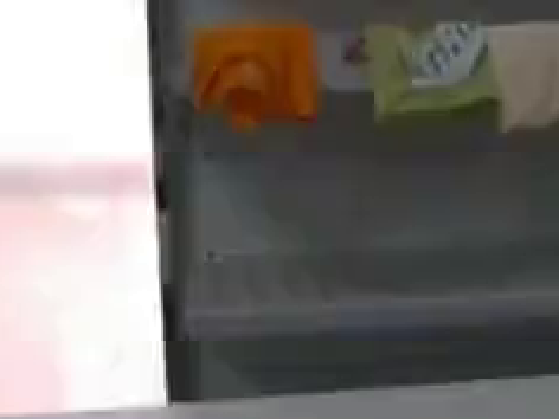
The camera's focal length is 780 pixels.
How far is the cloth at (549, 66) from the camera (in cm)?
119.3
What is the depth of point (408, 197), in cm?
158.9
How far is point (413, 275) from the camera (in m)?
1.381
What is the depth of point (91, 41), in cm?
166.7
